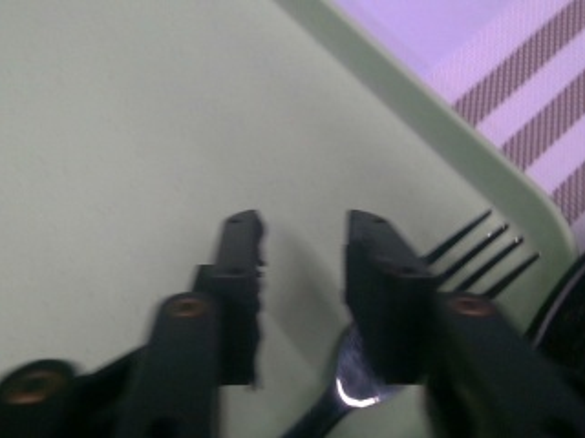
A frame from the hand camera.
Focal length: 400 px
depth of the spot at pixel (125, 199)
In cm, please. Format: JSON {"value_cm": 13.3}
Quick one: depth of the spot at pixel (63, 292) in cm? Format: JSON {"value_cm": 12.3}
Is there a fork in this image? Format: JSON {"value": true}
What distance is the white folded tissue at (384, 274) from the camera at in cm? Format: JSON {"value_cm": null}
